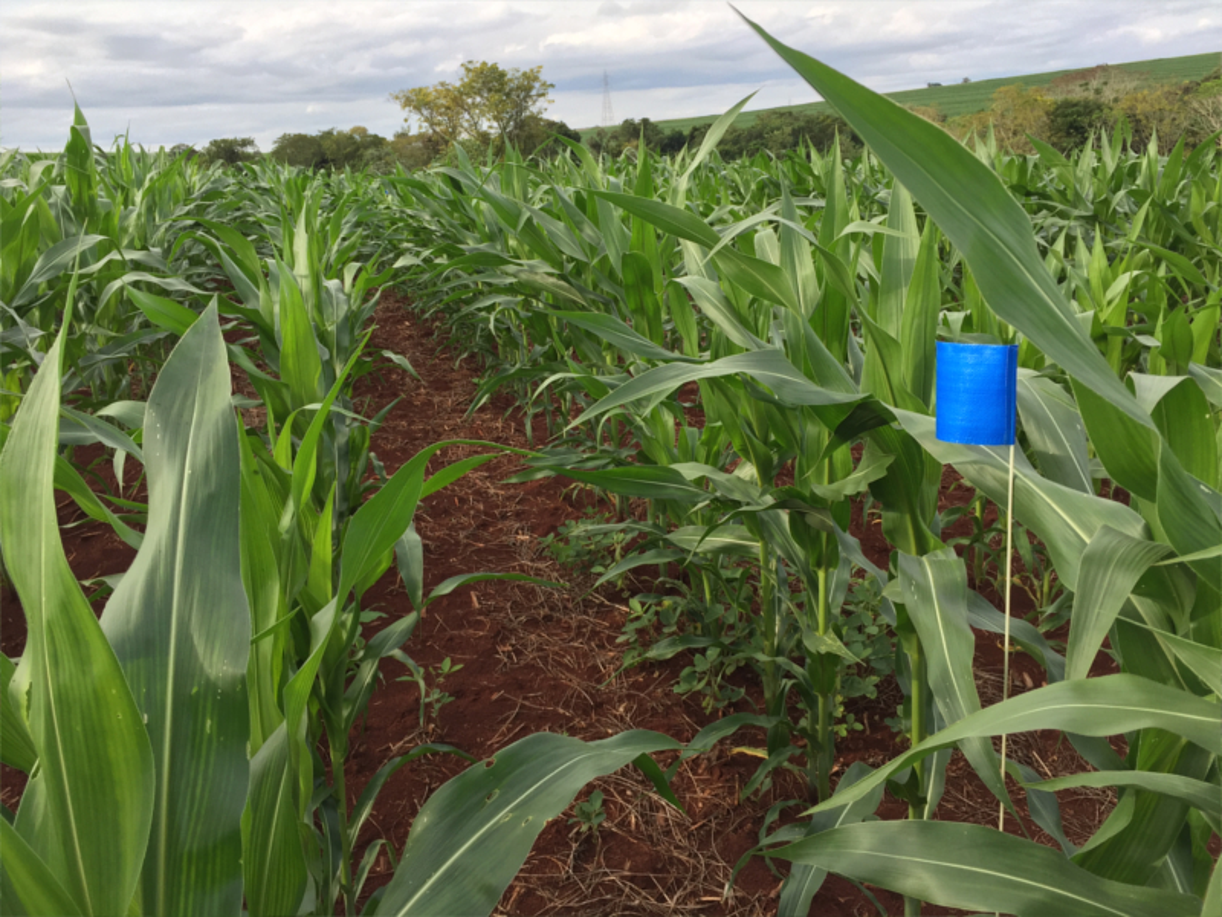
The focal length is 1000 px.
For my lab report, what is the width of the curved corn leaf seen at (x=970, y=222)? Tell me briefly.
Answer:
About 0.070 m.
Which of the curved corn leaf seen at (x=970, y=222) or the blue plastic marker seen at (x=982, y=424) is the shorter distance from the camera? Tell me briefly.
Answer:
The curved corn leaf sits closer.
